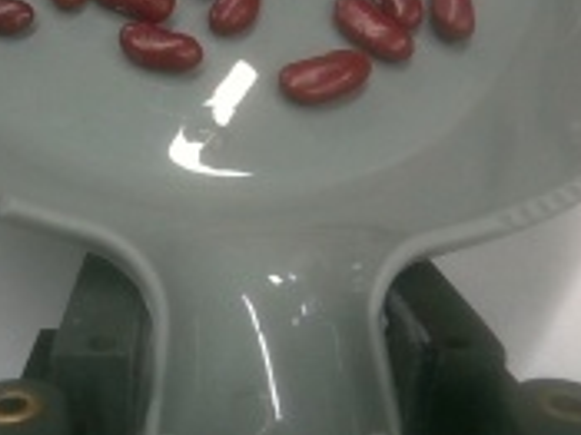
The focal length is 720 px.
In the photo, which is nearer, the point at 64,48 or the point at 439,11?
the point at 64,48

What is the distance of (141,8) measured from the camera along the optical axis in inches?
4.65

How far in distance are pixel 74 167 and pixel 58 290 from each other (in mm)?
36

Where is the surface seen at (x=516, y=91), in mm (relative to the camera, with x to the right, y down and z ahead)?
(38, -22, 133)

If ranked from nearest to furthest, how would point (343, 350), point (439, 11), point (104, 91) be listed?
point (343, 350) → point (104, 91) → point (439, 11)

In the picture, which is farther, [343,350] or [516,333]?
[516,333]

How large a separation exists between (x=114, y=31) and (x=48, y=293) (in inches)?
1.95

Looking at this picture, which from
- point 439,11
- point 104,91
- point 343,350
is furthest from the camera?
point 439,11

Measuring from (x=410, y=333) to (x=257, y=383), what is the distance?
0.70 inches

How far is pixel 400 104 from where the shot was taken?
0.130 metres

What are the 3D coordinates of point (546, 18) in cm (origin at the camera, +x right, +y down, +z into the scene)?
(4.7, -3.8, 14.7)

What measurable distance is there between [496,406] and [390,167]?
56 millimetres

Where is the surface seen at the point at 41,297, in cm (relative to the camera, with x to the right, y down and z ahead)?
(-4.7, 1.5, 12.9)

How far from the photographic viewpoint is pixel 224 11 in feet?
0.403

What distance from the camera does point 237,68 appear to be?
12.4cm

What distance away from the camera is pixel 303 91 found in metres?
0.121

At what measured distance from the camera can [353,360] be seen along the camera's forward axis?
8.3 cm

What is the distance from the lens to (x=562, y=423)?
69 millimetres

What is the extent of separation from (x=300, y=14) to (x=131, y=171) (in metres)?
0.046

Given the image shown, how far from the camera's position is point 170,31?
0.117 metres

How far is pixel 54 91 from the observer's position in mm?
109

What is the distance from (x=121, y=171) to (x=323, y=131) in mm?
36
